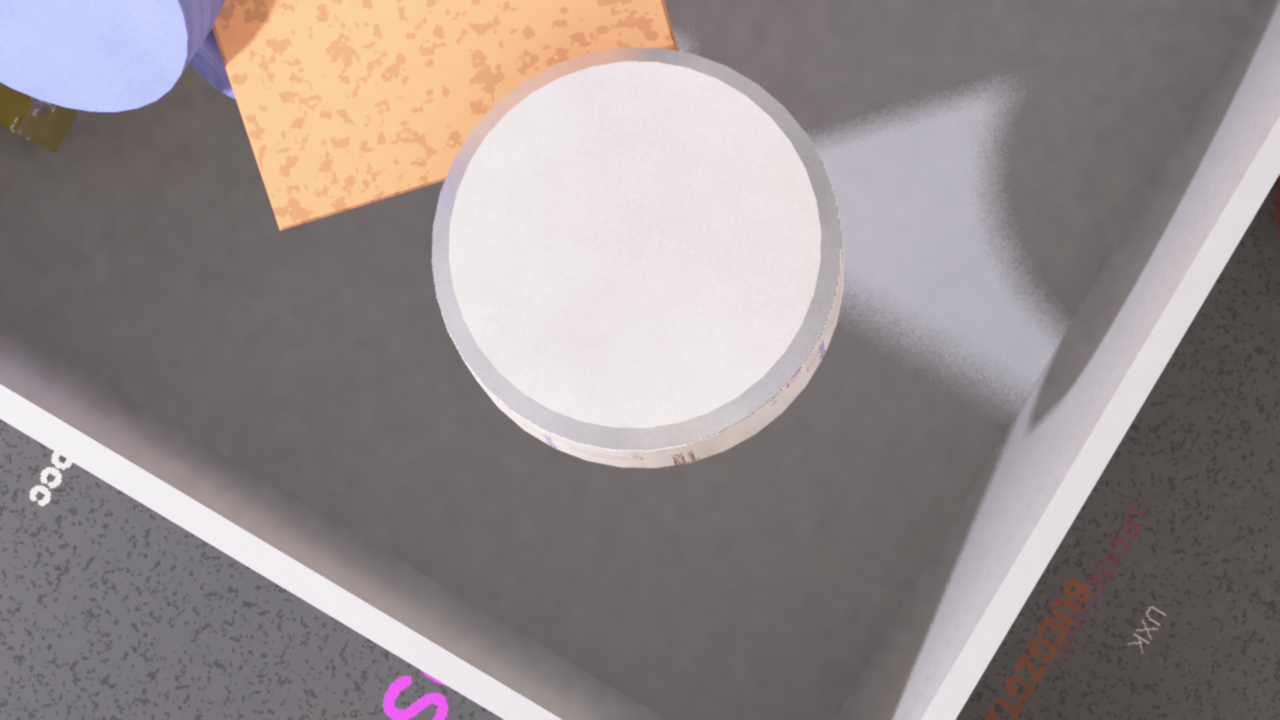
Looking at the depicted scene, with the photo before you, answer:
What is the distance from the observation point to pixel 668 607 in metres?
1.115

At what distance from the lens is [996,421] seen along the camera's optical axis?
1.116m

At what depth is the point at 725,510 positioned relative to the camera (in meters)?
1.115

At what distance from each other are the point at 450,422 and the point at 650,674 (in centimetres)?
7.9

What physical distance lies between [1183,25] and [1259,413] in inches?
3.85

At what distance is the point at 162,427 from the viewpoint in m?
1.079

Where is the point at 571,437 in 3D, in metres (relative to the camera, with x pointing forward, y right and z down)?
(0.930, -0.014, 0.016)

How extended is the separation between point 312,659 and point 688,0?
0.187 m

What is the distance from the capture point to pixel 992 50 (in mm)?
1118

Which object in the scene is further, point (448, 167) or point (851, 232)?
point (851, 232)

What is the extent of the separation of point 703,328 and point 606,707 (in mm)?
127

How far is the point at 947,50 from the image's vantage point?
3.666 feet

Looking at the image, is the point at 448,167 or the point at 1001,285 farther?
the point at 1001,285

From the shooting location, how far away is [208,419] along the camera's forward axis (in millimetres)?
1116

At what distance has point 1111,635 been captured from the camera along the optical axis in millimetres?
1118

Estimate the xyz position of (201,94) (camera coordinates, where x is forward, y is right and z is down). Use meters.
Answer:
(1.117, -0.108, -0.066)
